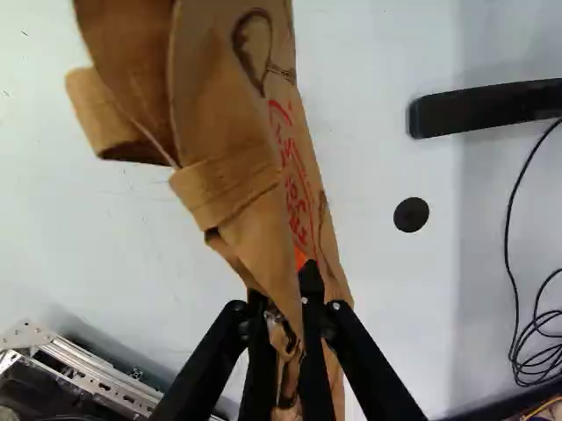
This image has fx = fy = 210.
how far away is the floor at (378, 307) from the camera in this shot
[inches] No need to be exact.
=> About 18 in
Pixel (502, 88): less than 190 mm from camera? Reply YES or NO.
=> NO
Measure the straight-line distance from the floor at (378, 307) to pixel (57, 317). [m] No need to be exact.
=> About 0.66 m
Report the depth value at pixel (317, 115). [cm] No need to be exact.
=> About 35 cm
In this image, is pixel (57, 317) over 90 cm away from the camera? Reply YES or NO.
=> NO
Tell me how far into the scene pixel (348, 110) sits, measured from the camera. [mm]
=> About 350 mm
